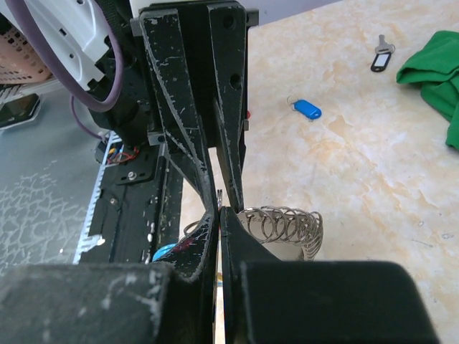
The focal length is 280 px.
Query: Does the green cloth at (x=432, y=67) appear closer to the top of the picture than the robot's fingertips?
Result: Yes
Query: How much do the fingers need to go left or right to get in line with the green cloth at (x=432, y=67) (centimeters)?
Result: Right: 26.2 centimeters
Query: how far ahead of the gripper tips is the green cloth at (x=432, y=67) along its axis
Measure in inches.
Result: ~9.8 inches
